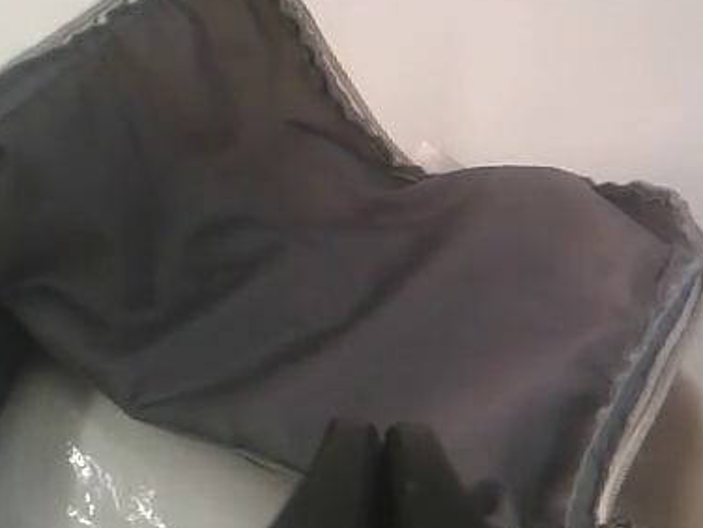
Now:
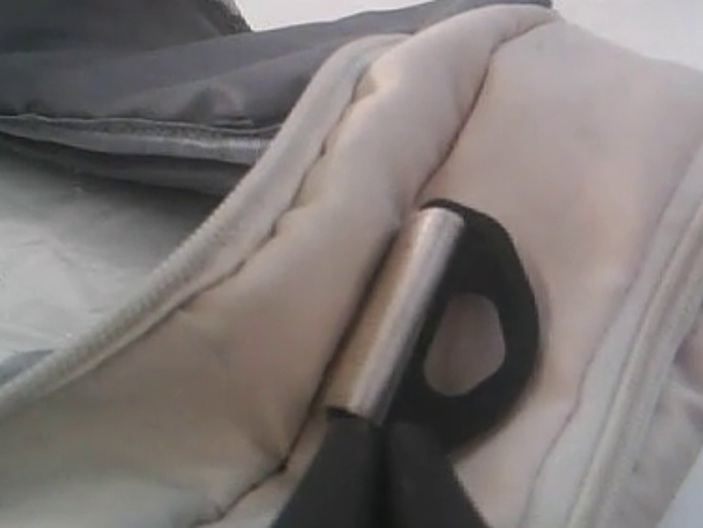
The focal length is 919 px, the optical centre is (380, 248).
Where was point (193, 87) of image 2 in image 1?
hidden
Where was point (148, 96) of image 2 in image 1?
hidden
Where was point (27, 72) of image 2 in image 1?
[229, 388]
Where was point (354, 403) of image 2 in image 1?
out of view
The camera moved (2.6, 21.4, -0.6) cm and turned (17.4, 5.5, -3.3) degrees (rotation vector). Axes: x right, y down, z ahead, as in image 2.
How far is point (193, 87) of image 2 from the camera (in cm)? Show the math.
Same point in image 1: hidden, so can't triangulate
Depth ≈ 29.0 cm
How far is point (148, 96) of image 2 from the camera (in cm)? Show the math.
Same point in image 1: hidden, so can't triangulate
Depth ≈ 29.7 cm
